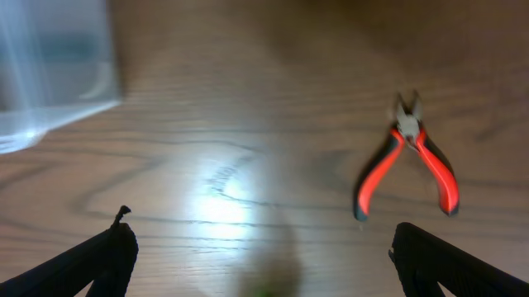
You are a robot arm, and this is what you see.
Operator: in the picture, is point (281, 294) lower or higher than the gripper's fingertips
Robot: Lower
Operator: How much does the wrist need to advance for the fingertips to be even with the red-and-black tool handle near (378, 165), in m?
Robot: ~0.117 meters
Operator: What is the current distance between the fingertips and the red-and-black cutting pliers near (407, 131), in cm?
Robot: ~16.5 centimeters
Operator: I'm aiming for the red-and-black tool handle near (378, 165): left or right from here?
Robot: Right
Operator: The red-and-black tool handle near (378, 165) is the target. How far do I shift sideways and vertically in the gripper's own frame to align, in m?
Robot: 0.093 meters to the right and 0.031 meters down
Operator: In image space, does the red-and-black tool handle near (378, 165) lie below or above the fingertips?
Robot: Above
